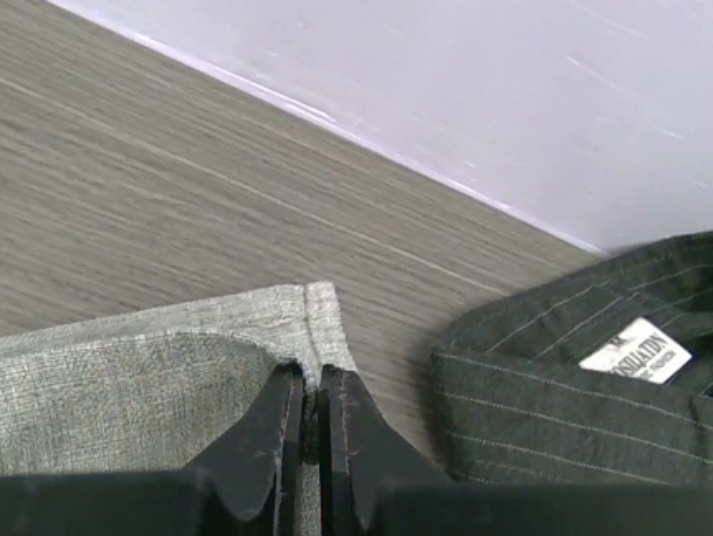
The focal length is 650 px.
The distance separating the dark striped shirt at (627,394) and the spot at (19,27) is roughly 0.242 meters.
The distance separating the spot at (139,250) and the napkin at (48,394) is roughly 0.056 meters.
The distance separating the spot at (697,406) and the spot at (273,4) is roughly 0.196 meters.
